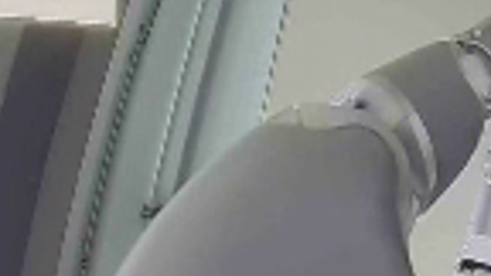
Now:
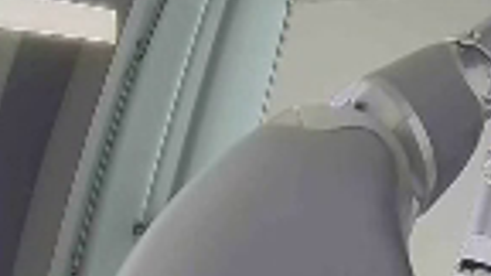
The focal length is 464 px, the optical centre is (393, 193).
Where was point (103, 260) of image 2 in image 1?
[114, 244]
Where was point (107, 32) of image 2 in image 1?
[109, 15]
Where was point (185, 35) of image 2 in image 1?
[188, 17]
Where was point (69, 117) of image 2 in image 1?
[75, 104]
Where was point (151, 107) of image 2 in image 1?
[156, 90]
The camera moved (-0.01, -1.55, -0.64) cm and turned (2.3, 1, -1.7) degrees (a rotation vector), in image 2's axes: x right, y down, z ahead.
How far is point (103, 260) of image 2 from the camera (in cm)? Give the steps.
In image 1: (114, 244)
Lens distortion: too large to triangulate
Estimated depth ≈ 166.2 cm
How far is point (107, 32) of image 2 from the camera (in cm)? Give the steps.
In image 1: (109, 15)
Lens distortion: too large to triangulate
Estimated depth ≈ 127.2 cm
